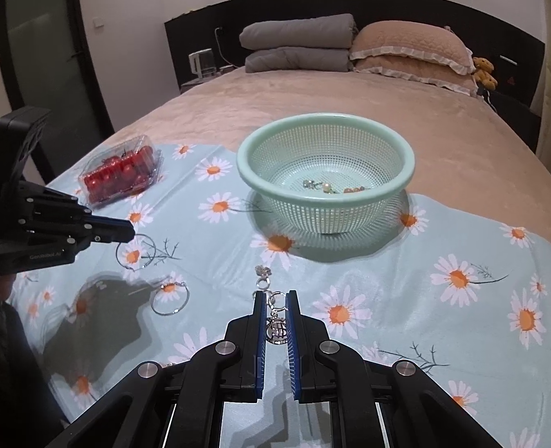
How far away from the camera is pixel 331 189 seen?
1.073ft

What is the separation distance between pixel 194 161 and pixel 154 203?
116mm

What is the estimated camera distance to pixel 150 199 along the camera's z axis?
359 mm

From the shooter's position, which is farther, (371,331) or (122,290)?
(122,290)

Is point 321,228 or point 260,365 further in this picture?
point 321,228

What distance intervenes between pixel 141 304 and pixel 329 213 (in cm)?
21.7

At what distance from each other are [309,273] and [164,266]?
165mm

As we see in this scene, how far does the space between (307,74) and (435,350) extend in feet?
3.96

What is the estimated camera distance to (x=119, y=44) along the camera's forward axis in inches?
52.45

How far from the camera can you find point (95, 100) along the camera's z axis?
1.36 meters

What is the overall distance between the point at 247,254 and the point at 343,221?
10.8 cm

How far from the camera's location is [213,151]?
42.4 centimetres

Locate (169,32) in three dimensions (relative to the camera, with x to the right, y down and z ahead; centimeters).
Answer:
(-95.7, -178.7, 166.5)

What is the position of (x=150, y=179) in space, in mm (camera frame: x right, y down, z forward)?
(-222, -82, 405)

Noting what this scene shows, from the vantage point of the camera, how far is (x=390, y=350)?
0.18 meters

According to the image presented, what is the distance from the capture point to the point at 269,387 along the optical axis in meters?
0.17

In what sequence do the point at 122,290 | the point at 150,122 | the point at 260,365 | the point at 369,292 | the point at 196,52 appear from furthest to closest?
the point at 196,52, the point at 150,122, the point at 122,290, the point at 369,292, the point at 260,365

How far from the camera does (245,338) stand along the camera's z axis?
79 mm

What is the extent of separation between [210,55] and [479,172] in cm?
185.9

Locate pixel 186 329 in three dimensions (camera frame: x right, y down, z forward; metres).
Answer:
(-0.083, 0.098, 0.211)

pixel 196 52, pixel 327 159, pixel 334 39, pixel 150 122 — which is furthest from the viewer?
pixel 196 52

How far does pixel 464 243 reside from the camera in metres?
0.23

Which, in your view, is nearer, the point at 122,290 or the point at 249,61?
the point at 122,290
